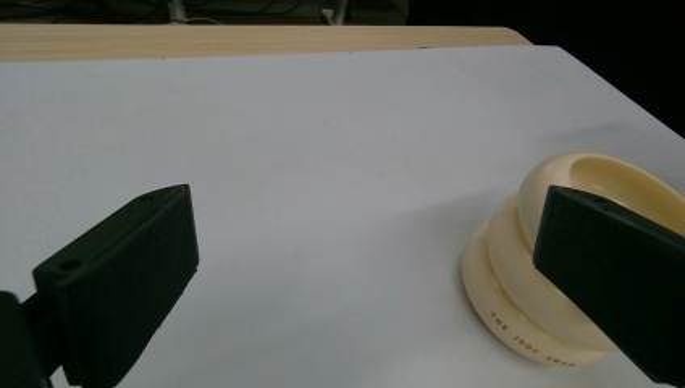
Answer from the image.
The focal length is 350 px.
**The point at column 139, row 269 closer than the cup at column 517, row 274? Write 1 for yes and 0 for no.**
1

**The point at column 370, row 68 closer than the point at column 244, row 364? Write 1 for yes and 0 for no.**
0

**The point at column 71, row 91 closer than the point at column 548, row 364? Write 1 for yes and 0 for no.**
0

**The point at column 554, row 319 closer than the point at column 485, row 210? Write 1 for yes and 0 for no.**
1

